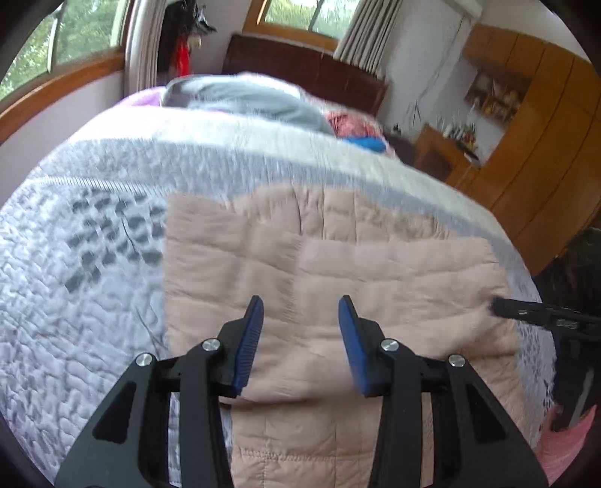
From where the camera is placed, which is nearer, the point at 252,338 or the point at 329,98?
the point at 252,338

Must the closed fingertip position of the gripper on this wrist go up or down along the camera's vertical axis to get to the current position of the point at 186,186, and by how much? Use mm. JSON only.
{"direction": "up", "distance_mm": 123}

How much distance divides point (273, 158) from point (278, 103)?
486 millimetres

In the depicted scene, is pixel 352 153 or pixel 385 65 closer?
pixel 352 153

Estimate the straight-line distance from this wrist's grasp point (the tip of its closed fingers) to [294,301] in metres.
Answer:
0.084

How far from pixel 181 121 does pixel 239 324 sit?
1.748ft

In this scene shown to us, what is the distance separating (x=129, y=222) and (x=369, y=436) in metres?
0.355

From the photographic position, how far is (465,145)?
215.9 centimetres

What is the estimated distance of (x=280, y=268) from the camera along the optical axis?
231 mm

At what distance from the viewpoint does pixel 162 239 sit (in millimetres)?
231

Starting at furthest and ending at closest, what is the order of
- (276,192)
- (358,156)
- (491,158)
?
(491,158), (358,156), (276,192)

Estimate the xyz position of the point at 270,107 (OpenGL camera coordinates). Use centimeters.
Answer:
(-11.2, 50.3, -71.7)

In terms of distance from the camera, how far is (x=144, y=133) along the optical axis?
0.361 metres

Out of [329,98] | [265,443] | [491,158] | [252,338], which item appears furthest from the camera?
[329,98]

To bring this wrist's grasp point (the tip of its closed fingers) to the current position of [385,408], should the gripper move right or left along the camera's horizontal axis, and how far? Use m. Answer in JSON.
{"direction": "right", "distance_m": 0.026}

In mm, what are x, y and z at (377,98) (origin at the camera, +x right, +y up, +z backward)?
(854, 1679, -2112)

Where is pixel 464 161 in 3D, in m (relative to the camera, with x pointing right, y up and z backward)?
(1.623, 0.856, -1.771)

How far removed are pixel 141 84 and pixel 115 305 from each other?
1785 mm

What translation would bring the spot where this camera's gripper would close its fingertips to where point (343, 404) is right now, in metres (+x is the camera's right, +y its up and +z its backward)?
(0.038, -0.107, -0.042)

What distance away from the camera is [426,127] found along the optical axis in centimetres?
232.4

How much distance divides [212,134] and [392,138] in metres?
2.388

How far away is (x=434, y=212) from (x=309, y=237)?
0.370 m

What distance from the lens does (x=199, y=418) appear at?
0.147ft

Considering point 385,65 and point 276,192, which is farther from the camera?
point 385,65

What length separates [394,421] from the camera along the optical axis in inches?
1.76

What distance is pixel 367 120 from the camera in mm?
2041

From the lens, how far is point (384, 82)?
1964 mm
